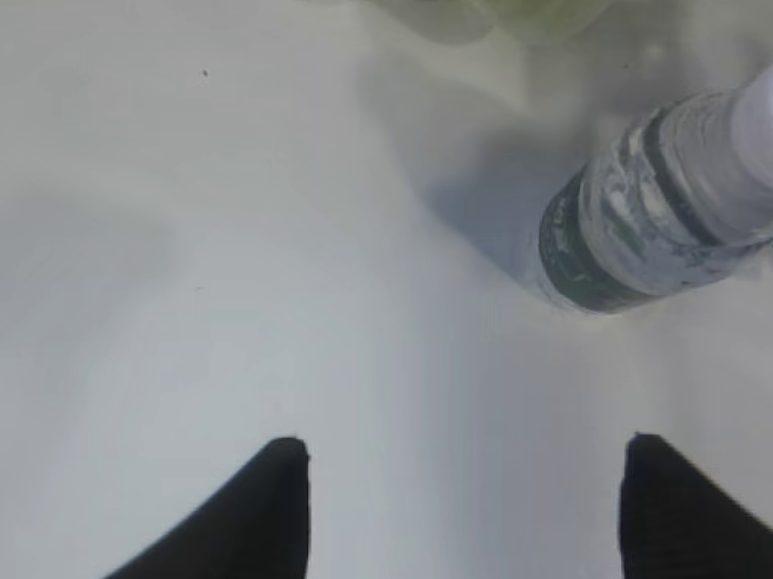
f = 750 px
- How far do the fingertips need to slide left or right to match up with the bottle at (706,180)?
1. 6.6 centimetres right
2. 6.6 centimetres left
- 1
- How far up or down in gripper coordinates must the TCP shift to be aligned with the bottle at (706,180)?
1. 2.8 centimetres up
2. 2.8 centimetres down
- 1
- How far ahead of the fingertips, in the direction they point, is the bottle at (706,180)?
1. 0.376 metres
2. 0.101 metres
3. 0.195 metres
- 2
